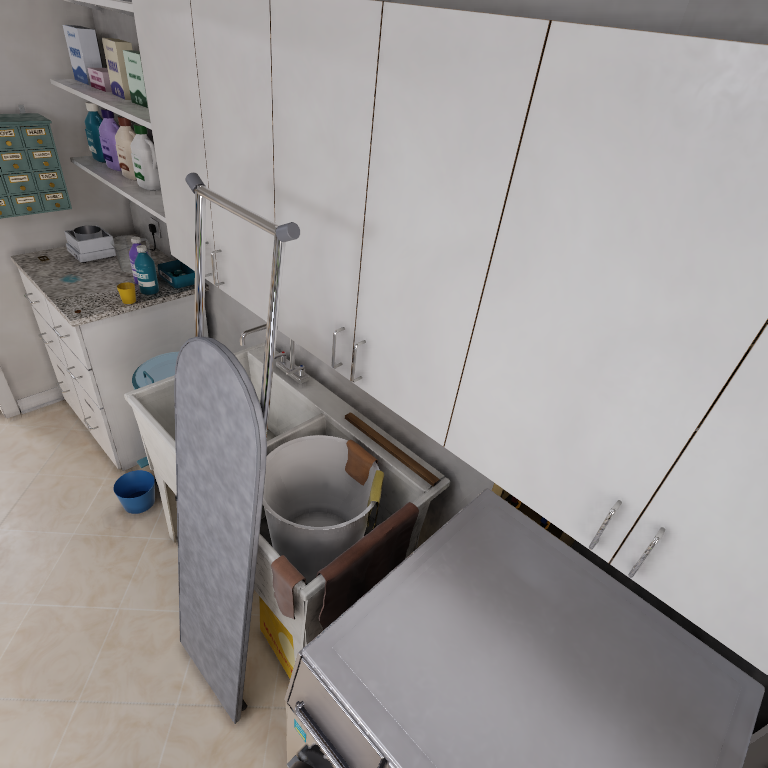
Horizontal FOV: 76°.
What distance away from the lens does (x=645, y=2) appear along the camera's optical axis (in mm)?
826

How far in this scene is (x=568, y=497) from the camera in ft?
3.013

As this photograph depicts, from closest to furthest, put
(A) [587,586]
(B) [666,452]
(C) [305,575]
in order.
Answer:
(B) [666,452] < (A) [587,586] < (C) [305,575]

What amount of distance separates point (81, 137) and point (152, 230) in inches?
20.02

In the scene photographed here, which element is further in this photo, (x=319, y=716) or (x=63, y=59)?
(x=63, y=59)

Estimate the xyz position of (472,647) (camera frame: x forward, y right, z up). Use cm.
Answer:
(101.7, 18.3, -54.4)

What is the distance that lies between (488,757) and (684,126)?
1020 millimetres

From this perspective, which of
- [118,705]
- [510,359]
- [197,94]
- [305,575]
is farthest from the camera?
[118,705]

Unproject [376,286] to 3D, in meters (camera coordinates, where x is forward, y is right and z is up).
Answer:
(1.073, -0.016, 0.212)

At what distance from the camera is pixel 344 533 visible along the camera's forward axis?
1467 mm

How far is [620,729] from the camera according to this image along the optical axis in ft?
3.032

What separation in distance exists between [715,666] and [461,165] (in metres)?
1.140

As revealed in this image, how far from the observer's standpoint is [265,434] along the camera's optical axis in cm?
108.2

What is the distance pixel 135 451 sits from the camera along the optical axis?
99.56 inches

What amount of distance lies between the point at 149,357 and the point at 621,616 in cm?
214.3

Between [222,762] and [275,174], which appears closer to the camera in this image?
[275,174]

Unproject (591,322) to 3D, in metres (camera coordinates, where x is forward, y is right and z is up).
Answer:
(0.763, 0.321, 0.095)

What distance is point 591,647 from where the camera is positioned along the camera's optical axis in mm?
1044

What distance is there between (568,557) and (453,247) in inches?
32.44

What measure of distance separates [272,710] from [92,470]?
4.977ft

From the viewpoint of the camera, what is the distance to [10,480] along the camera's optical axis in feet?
7.920

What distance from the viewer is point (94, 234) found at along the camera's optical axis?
2.377 metres

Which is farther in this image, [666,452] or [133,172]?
[133,172]
